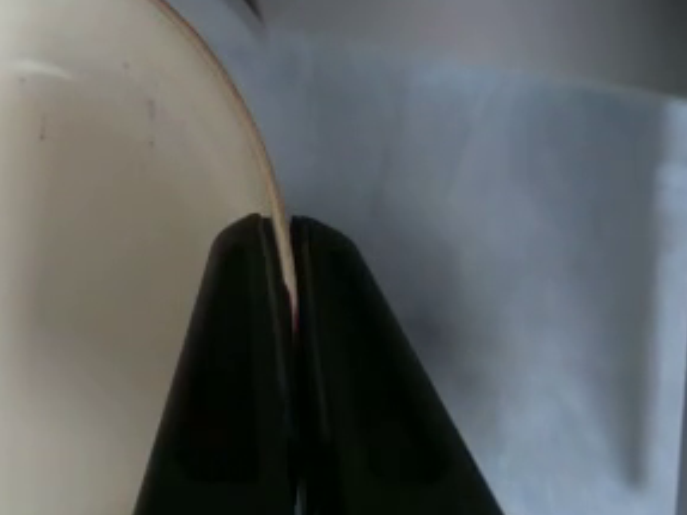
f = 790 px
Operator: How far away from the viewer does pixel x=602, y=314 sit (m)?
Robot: I'd say 0.791 metres.
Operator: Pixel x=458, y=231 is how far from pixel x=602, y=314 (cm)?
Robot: It's about 15.4 centimetres.
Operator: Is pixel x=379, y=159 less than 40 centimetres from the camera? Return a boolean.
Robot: false
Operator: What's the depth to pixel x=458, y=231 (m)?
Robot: Its depth is about 0.803 metres.
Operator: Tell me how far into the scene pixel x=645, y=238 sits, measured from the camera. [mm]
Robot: The depth is 780 millimetres.
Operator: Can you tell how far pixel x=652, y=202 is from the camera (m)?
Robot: Roughly 0.777 metres from the viewpoint.
